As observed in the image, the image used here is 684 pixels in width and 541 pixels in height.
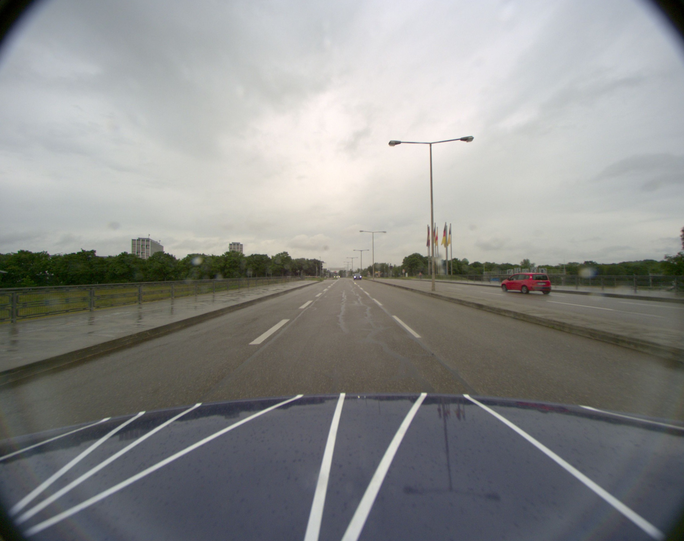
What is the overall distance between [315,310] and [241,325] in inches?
147

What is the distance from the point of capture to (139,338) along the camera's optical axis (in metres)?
6.27

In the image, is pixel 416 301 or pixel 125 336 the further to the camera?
pixel 416 301

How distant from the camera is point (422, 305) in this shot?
11659 millimetres

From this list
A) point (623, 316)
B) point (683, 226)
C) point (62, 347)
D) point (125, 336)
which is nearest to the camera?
point (62, 347)

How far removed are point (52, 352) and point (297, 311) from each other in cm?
731

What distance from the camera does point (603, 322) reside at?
7491 millimetres

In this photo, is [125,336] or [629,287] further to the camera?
[629,287]

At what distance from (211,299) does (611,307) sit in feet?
69.6

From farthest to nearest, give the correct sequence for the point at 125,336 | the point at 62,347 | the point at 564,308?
the point at 564,308 → the point at 125,336 → the point at 62,347

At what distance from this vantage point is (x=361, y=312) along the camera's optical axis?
33.9 ft

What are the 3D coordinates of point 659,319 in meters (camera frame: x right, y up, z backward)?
(10.65, -1.56, -8.08)

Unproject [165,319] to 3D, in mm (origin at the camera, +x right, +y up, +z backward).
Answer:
(-6500, -1688, -8758)

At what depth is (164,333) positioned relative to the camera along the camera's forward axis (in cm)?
716

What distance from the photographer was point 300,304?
45.5ft

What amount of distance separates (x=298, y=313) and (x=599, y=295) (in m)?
20.3

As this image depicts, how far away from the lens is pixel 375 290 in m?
22.6

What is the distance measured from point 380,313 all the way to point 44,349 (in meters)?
9.36

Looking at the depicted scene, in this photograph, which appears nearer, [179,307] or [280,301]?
[179,307]

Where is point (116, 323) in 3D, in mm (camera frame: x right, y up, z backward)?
(-7517, -1676, -7955)

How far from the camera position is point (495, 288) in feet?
90.6

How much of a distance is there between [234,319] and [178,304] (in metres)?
5.03

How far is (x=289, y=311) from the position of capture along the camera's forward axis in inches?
446
